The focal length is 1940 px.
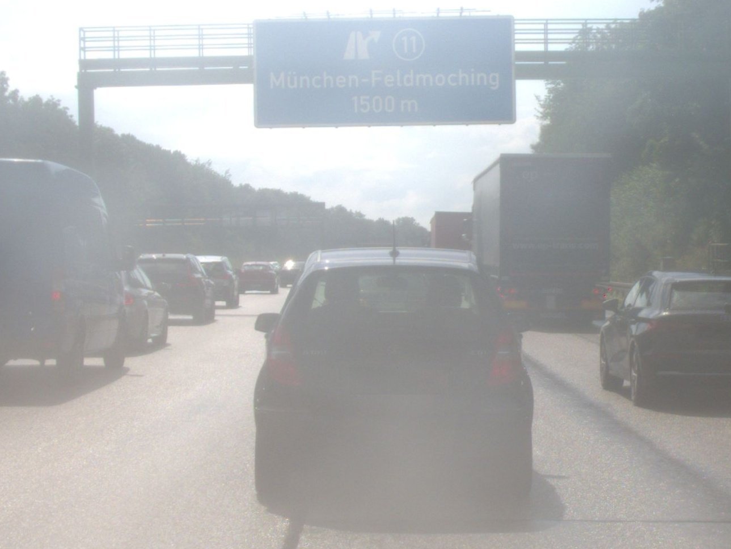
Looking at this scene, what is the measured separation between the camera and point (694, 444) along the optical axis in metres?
16.1

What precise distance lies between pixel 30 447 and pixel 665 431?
18.4ft

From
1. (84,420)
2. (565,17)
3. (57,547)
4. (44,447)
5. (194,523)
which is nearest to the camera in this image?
(57,547)

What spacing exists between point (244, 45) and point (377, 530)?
161 feet

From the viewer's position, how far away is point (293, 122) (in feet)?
195

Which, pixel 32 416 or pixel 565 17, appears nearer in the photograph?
pixel 32 416

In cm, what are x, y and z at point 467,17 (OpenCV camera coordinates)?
(311, -779, 5945)

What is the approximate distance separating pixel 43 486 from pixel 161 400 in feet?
25.2

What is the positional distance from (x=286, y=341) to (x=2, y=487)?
242cm

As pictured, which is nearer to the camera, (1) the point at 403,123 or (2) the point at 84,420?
(2) the point at 84,420

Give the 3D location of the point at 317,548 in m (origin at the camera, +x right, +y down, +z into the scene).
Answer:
(-0.25, 1.43, 10.24)

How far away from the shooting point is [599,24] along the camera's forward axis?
60138mm

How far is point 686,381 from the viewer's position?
1932 centimetres

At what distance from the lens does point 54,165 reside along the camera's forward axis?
73.2 feet

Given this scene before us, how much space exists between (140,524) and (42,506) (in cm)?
113

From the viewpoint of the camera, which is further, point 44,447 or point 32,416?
point 32,416

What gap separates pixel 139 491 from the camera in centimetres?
1284

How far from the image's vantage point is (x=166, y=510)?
455 inches

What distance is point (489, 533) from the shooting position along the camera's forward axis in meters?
11.0

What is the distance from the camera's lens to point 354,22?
195ft

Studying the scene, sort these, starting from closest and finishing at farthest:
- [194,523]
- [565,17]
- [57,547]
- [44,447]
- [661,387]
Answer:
[57,547]
[194,523]
[44,447]
[661,387]
[565,17]

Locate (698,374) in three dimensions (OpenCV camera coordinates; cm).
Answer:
(333, 99, 1932)

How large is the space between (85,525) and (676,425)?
8.20m
